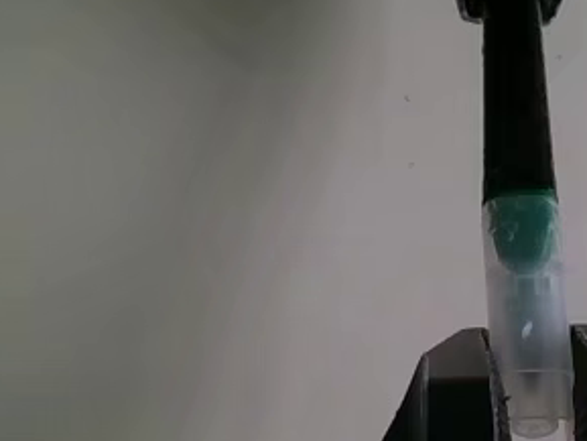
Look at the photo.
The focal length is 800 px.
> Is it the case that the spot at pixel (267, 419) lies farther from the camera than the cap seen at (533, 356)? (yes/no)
yes
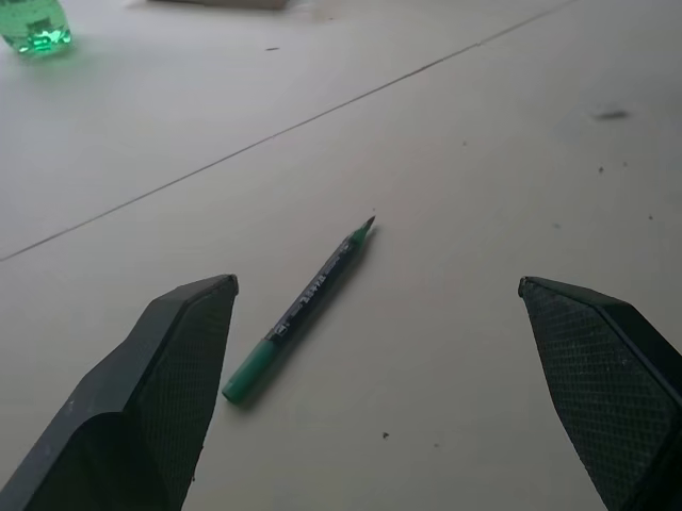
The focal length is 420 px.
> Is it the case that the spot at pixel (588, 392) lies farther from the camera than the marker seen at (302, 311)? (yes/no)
no
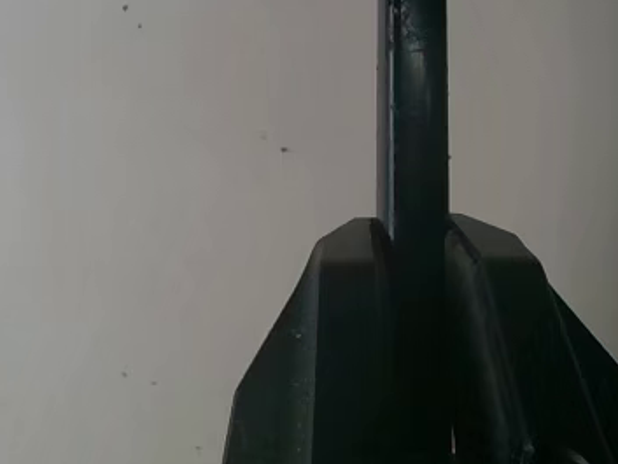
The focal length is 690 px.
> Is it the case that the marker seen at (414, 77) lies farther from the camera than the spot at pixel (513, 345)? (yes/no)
yes
